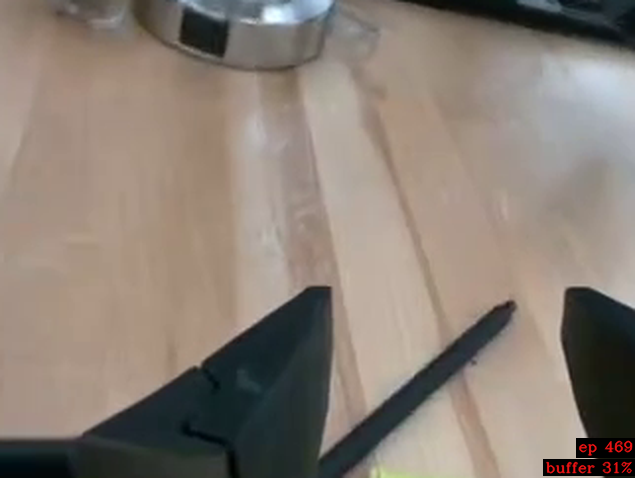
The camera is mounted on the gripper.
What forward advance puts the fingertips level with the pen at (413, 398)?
11.3 cm.
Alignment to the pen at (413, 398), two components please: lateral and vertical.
Left: 0.0 cm / down: 10.2 cm.
